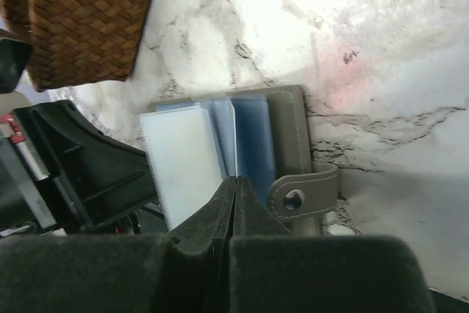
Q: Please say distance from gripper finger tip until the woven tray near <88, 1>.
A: 6.5 inches
